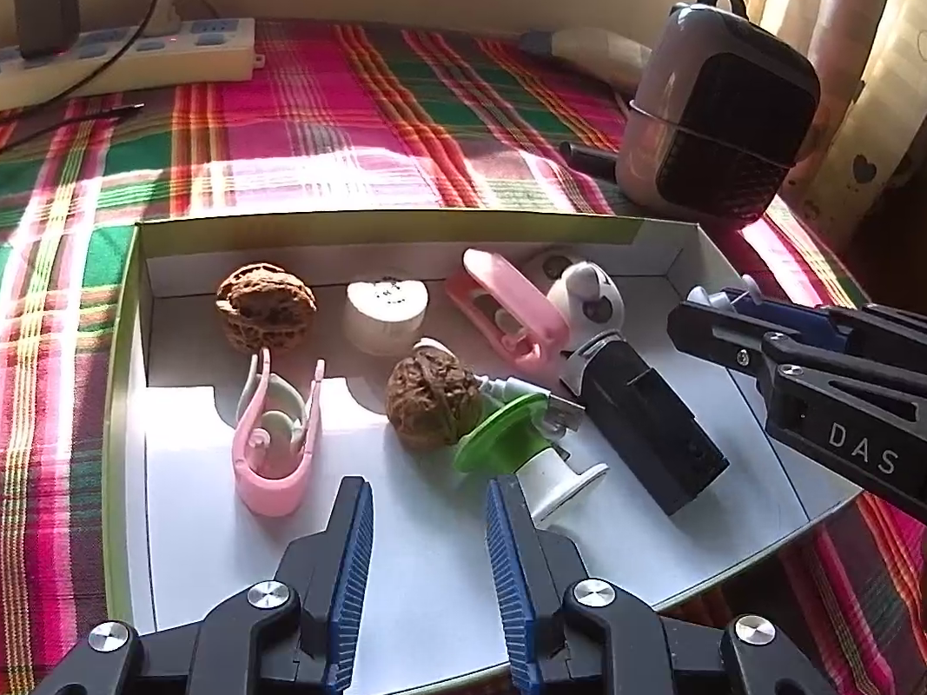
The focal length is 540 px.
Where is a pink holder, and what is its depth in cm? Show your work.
Position in the image: (532, 347)
Endpoints: (463, 266), (558, 361)
Size in the image = sqrt((558 - 463)^2 + (361 - 266)^2) = 134 px
Real size: about 4.7 cm
Distance from the camera = focal length * real size / size in the image = 540 * 4.7 / 134 = 18.9 cm
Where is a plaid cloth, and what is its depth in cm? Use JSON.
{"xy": [1, 543], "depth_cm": 11.1}
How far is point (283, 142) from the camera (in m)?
0.259
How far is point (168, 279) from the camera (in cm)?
17.1
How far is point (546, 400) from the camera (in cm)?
15.3
